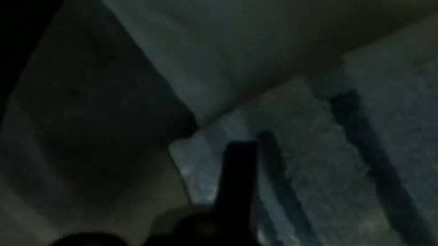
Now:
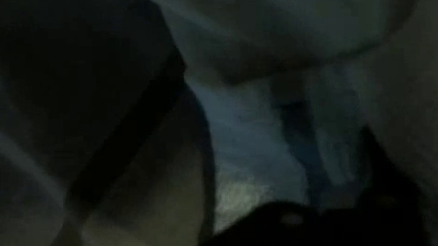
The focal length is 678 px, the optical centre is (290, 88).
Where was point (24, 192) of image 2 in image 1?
out of view
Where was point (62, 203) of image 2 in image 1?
out of view
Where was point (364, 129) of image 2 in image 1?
moved
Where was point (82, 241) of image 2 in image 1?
out of view
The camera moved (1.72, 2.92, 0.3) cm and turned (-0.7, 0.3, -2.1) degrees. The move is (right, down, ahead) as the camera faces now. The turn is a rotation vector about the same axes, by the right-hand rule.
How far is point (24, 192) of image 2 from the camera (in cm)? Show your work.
Same point in image 1: out of view, so can't triangulate
Estimated depth ≈ 21.4 cm
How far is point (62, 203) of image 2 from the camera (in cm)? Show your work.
Same point in image 1: out of view, so can't triangulate
Estimated depth ≈ 20.7 cm
